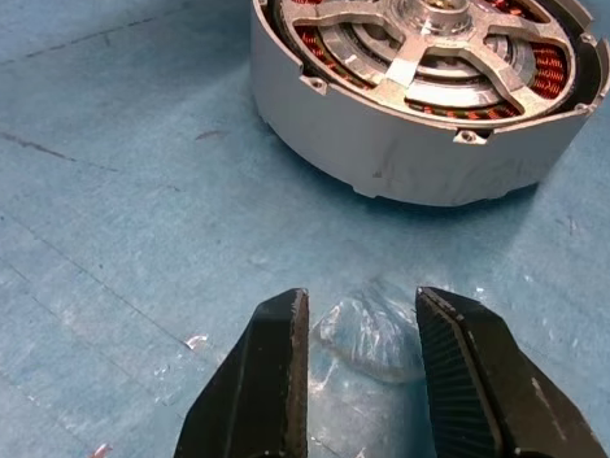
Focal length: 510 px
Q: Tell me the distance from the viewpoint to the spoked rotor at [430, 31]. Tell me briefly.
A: Around 13.5 cm.
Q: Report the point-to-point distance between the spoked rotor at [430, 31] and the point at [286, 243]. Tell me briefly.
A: I'd say 6.7 cm.
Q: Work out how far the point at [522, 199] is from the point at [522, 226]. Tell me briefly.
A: That's roughly 1.1 cm.
